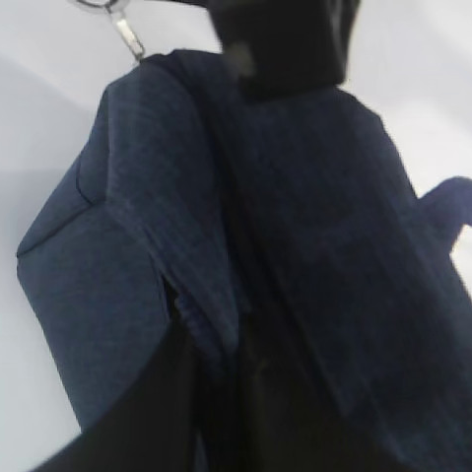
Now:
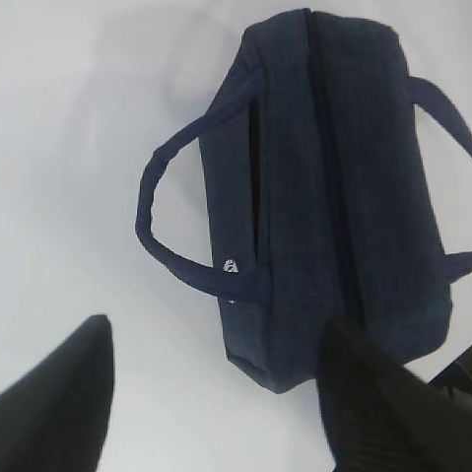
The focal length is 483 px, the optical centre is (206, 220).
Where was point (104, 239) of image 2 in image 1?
out of view
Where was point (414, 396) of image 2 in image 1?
on the gripper
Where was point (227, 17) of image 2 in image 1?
[38, 26]
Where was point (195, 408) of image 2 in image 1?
out of view
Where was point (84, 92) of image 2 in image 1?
out of view
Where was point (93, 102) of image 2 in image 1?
out of view
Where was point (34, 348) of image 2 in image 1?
out of view
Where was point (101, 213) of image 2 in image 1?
out of view
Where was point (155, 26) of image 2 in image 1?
out of view
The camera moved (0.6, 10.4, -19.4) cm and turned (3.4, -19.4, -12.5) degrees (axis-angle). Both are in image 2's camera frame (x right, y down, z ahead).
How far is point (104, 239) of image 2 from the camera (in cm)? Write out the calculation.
Match in image 1: out of view, so can't triangulate
Depth by eye ≈ 47.5 cm
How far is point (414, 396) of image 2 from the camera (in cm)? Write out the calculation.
Match in image 1: it moves with the camera, so can't triangulate
Depth by eye ≈ 8.2 cm
